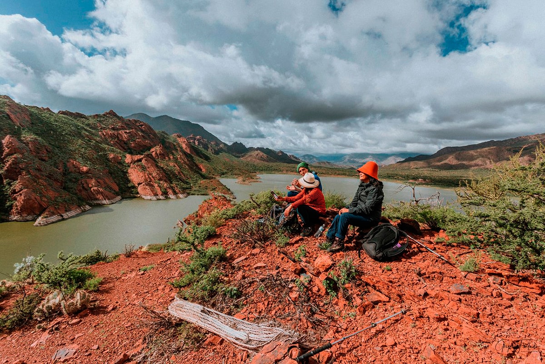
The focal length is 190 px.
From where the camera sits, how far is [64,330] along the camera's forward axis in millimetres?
2730

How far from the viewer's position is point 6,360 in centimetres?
241

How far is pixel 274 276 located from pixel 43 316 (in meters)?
3.70

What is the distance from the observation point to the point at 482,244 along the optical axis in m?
3.13

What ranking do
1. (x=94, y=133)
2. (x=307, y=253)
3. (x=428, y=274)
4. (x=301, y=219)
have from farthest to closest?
(x=94, y=133) → (x=301, y=219) → (x=307, y=253) → (x=428, y=274)

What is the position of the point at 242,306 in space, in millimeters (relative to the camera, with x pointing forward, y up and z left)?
(2609, -1719, 410)

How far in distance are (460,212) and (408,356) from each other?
426 centimetres

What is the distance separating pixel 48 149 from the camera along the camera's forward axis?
916 inches

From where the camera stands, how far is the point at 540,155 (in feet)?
13.8

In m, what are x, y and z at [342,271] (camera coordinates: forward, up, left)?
(2.79, -1.32, -1.03)

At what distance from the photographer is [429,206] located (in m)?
5.37

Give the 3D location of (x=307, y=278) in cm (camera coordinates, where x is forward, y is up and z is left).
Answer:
(288, -146, -53)

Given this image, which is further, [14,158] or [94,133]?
[94,133]

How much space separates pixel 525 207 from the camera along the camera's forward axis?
2871mm

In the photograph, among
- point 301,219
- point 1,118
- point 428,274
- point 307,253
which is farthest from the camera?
point 1,118

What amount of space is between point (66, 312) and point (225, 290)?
2.61m

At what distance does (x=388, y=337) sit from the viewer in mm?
1969

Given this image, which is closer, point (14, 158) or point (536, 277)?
point (536, 277)

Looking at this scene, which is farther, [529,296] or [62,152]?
[62,152]

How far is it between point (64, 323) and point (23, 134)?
33.4 m

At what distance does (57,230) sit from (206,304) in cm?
2011

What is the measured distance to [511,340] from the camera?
69.7 inches

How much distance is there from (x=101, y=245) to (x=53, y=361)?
42.2ft
